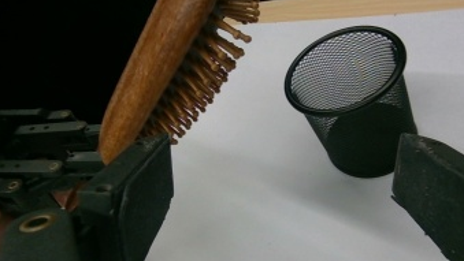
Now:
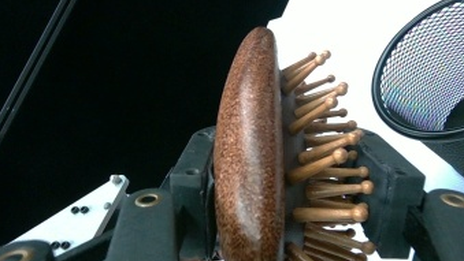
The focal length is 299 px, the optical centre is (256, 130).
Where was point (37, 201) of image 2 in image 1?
out of view
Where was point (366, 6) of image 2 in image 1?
[287, 28]
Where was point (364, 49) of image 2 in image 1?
[279, 61]
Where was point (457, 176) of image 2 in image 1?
[326, 160]
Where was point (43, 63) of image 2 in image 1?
out of view
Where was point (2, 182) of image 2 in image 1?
out of view
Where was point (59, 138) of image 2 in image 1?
out of view
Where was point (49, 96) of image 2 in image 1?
out of view
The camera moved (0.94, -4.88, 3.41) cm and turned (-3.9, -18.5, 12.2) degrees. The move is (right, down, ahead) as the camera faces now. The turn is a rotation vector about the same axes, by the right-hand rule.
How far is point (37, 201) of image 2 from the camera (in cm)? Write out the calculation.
In image 1: out of view, so can't triangulate
Depth ~ 105.4 cm
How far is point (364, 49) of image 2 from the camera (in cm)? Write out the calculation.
In image 1: (279, 61)
Lens distortion: small
Corrected for the turn = (279, 61) rotated by (3.9, 18.5, -12.2) degrees = (363, 19)
Shift in y = 19 - 49 = -30 px
Pixels from centre = 19 - 130 = -111 px
Depth = (focal length * move down - pixels from centre * move ahead) / shift = (299 * (-4.88) - (-111) * 3.41) / (-30) = (-1459.12 - (-378.51)) / (-30) = -1080.61 / (-30) = 36.0 cm
